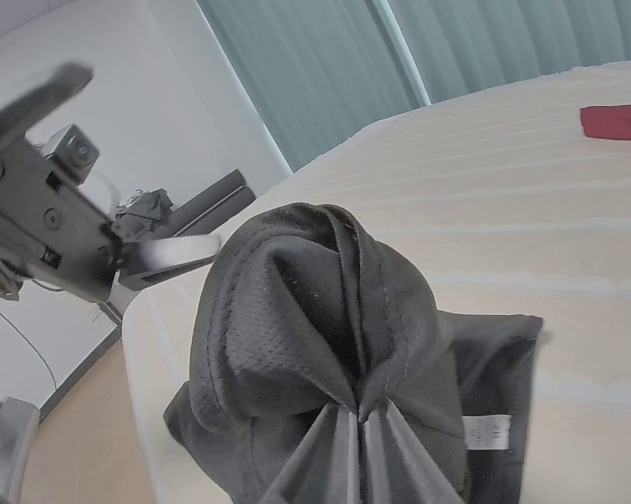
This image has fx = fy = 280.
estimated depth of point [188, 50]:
206.5 centimetres
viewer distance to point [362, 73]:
159.5 centimetres
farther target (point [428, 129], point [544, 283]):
point [428, 129]
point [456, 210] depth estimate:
31.3 centimetres
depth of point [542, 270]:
17.5 centimetres
